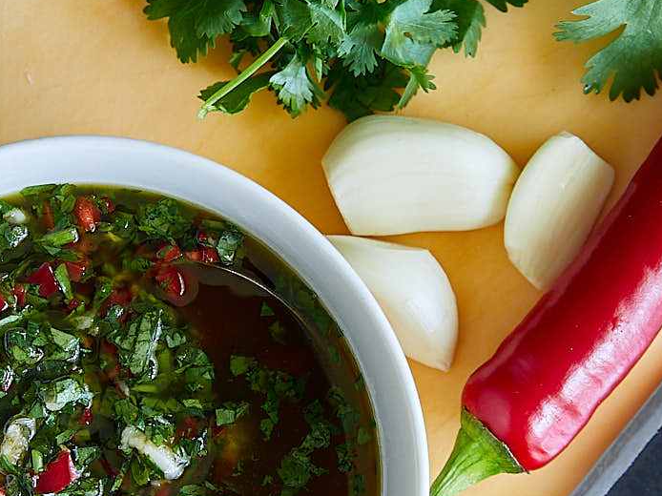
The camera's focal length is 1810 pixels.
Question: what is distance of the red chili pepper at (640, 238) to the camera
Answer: about 29.1 centimeters

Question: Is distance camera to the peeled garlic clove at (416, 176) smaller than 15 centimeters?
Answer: nope

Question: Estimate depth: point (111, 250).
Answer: about 27.5 centimeters

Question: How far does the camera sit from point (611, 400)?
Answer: about 30.0 centimeters

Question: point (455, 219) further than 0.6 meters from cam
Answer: nope

